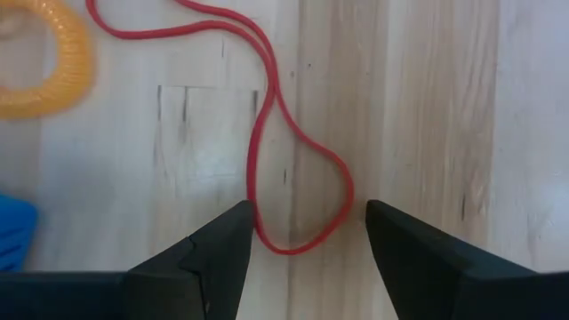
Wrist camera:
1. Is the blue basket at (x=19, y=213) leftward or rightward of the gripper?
left
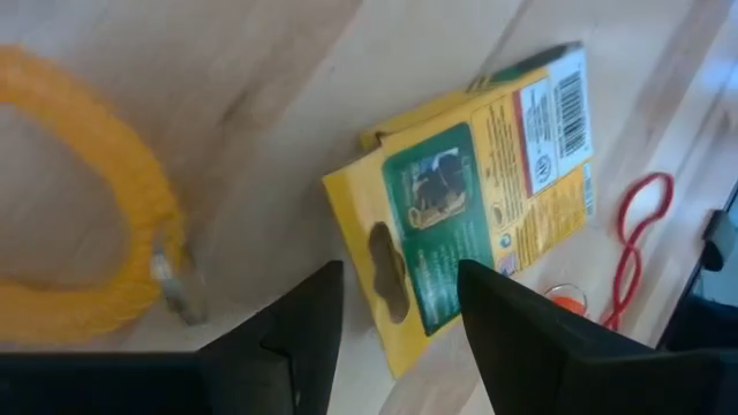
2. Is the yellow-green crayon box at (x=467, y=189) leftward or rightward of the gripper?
right
